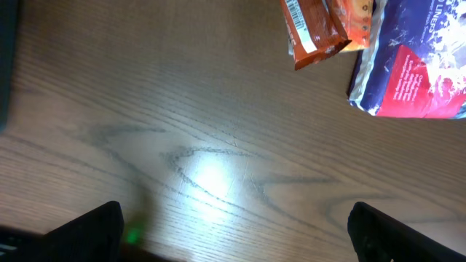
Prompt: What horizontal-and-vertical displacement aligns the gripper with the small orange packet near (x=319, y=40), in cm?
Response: 7.3 cm to the right; 5.4 cm up.

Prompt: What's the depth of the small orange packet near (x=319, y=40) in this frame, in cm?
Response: About 20.0 cm.

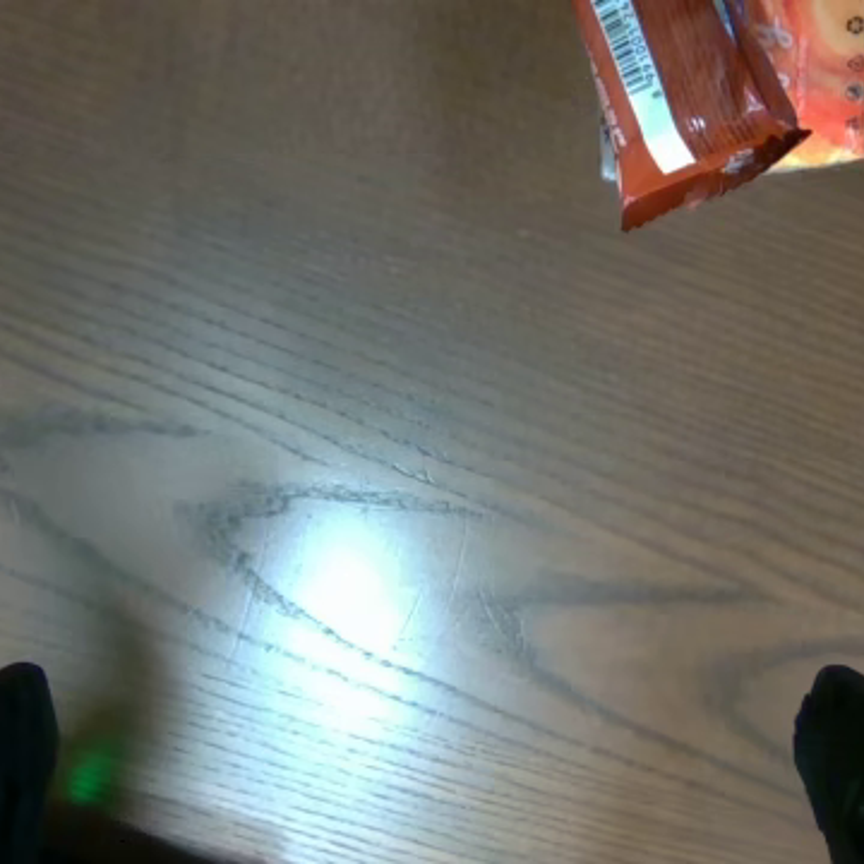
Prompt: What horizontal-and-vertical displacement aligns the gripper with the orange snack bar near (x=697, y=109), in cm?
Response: 6.9 cm to the right; 6.0 cm up.

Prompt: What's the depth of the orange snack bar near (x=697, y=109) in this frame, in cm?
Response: About 19.5 cm.

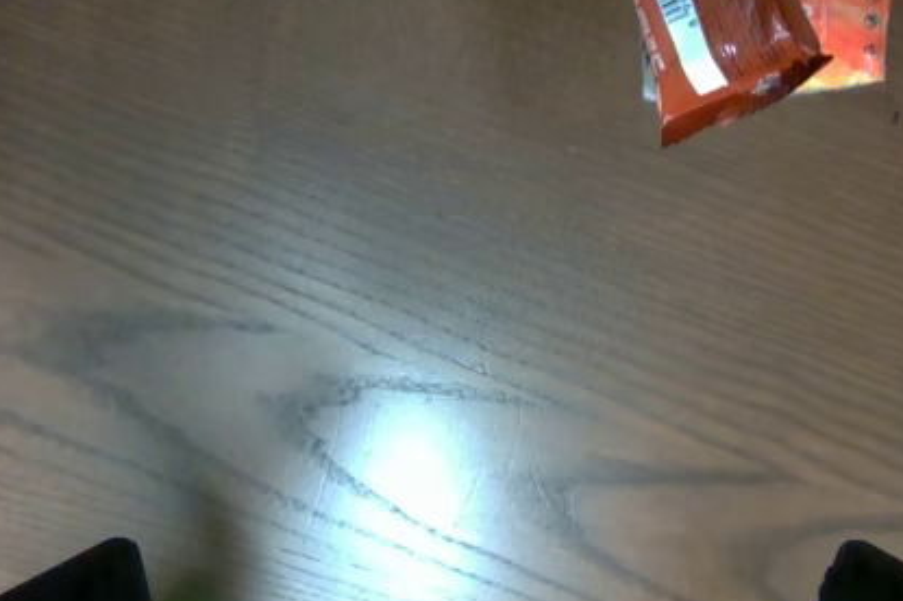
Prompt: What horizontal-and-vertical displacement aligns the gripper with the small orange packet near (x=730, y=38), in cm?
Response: 6.9 cm to the right; 5.9 cm up.

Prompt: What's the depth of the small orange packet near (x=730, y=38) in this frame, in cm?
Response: About 19.4 cm.

